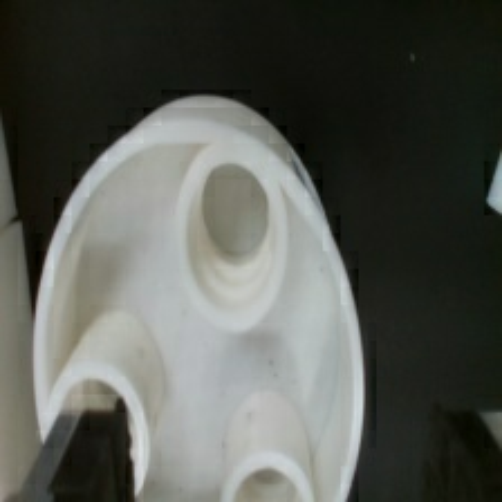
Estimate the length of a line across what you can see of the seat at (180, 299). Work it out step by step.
Physical span: about 9.1 cm
Endpoints: (39, 299), (352, 299)
Span in pixels = 352 - 39 = 313 px
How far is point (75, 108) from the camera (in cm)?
12.2
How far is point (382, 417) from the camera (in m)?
0.146
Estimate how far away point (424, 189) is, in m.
0.128
